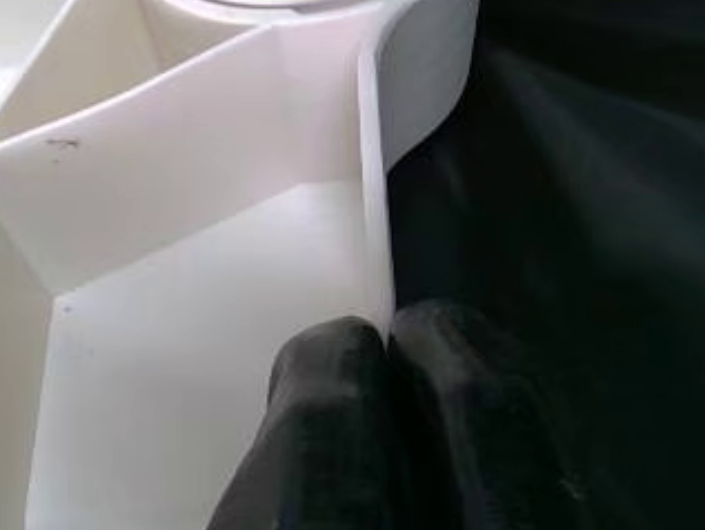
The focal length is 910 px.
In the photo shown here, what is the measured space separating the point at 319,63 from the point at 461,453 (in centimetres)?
9.2

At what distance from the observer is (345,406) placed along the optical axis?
70 millimetres

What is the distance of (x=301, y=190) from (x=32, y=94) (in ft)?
0.164

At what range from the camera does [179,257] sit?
0.161 m

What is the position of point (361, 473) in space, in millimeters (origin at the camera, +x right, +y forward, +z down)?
(1, 63, 15)

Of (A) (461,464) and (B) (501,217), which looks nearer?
(A) (461,464)

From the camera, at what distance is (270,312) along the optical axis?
15.3 centimetres

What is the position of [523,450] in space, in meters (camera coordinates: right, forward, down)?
(0.012, 0.066, 0.013)

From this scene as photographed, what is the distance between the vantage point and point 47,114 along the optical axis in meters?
0.161

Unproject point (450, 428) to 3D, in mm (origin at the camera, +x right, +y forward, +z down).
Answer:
(7, 69, 13)

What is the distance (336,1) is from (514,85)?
0.149 feet

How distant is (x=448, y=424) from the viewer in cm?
7.0

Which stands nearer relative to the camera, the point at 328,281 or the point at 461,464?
the point at 461,464

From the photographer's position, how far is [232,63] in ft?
0.462

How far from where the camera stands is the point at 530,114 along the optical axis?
168 millimetres

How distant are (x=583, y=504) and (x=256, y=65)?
98mm

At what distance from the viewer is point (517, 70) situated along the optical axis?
173 millimetres

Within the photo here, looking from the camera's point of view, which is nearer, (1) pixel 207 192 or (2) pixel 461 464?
(2) pixel 461 464

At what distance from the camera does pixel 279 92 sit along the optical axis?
14.7cm

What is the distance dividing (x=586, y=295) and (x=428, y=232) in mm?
28
